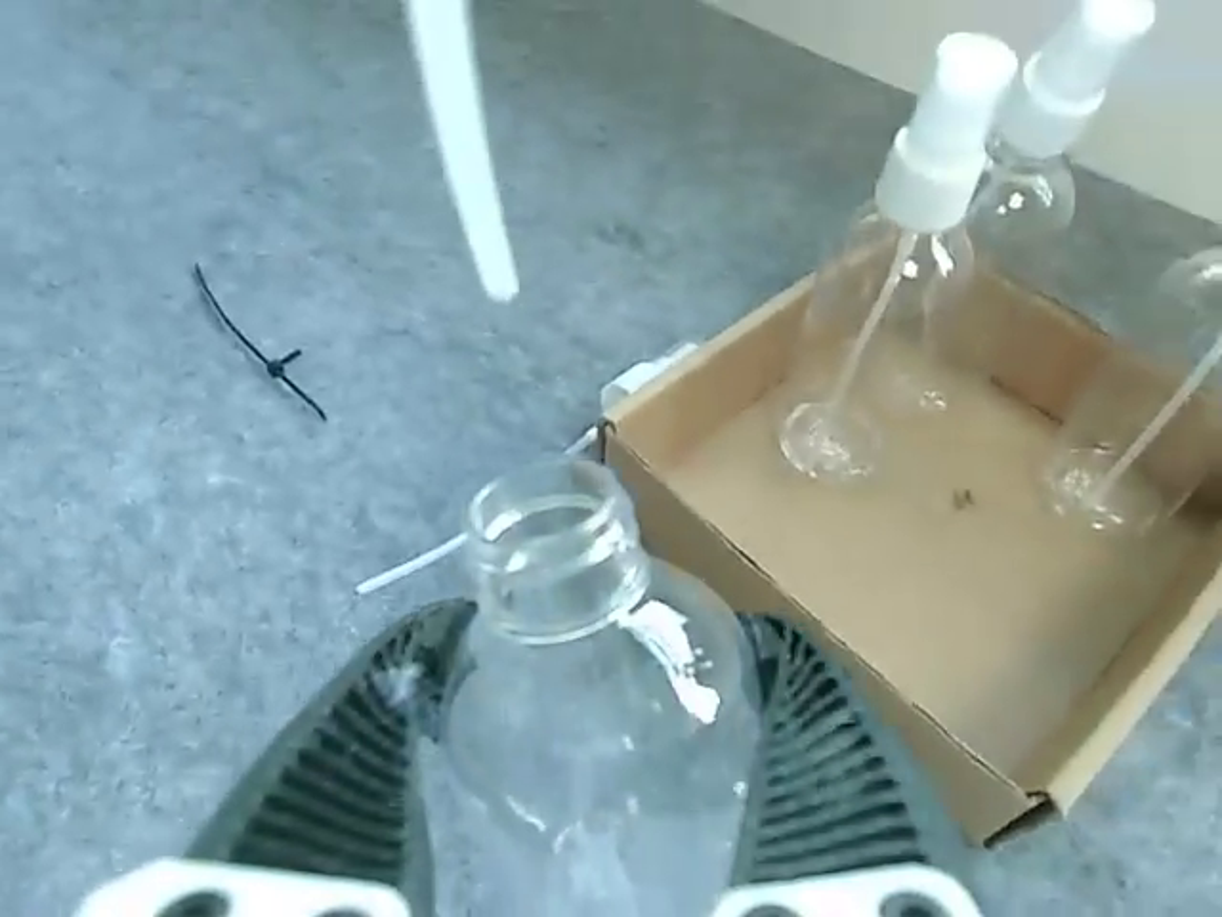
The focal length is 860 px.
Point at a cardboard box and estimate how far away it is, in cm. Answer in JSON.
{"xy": [1012, 635], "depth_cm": 25.8}
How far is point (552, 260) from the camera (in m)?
0.365
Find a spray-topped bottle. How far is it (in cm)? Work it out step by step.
Position in the image: (902, 268)
Endpoints: (844, 244), (971, 271)
Size in the image = √((971 − 844)² + (271 − 244)²) = 130 px
Actual size ≈ 3.6 cm
Distance from the camera = focal length × actual size ÷ size in the image = 860 × 3.6 ÷ 130 = 23.8 cm
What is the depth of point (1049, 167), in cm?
24.3
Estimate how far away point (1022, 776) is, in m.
0.223
